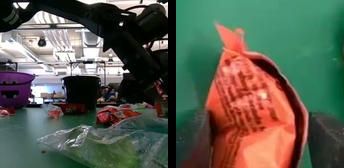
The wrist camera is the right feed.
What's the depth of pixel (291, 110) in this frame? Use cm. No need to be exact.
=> 10cm
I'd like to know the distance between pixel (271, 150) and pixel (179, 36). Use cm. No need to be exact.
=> 5cm
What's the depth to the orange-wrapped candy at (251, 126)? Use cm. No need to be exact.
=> 10cm
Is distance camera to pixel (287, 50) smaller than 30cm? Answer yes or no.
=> Yes
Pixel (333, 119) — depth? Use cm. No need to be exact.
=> 10cm
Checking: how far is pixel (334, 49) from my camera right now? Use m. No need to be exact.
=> 0.13m
